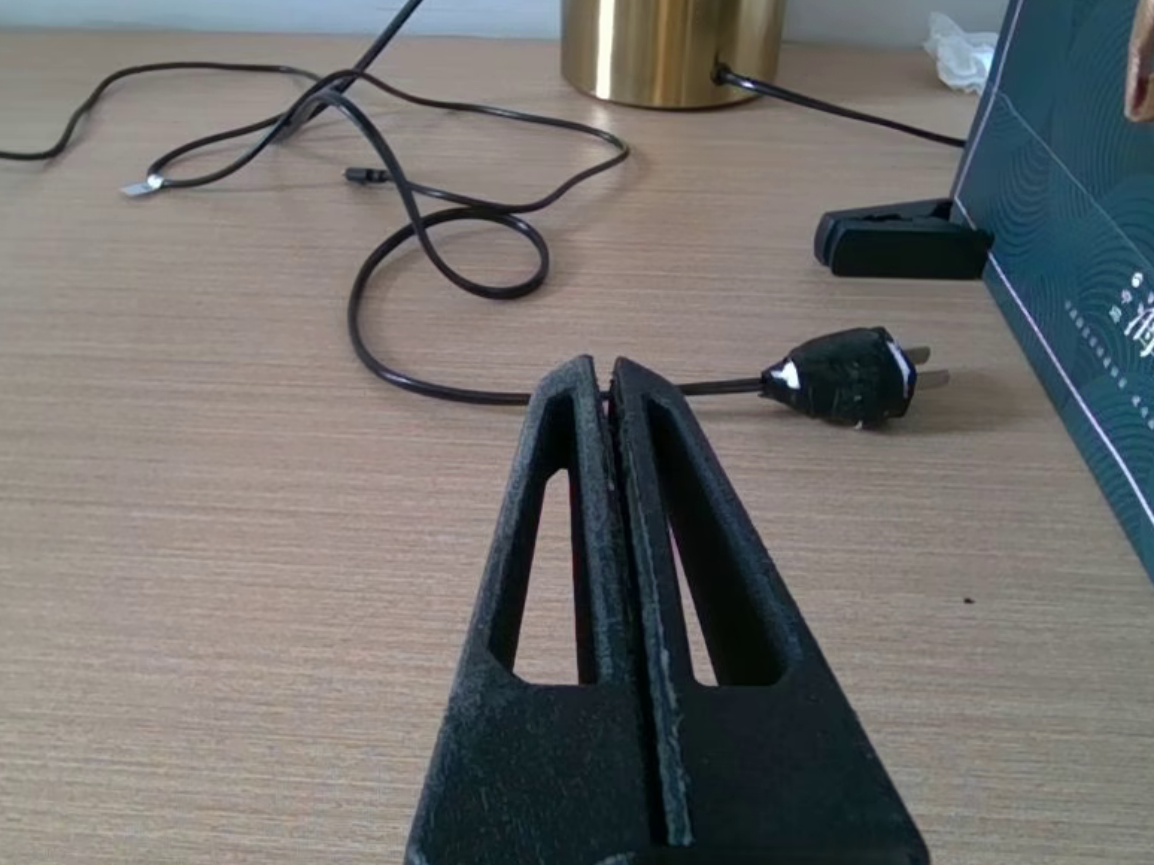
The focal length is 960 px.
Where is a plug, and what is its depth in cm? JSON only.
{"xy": [847, 376], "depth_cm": 29.2}
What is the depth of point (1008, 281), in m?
0.346
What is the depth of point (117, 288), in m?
0.363
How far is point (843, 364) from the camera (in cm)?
29.3
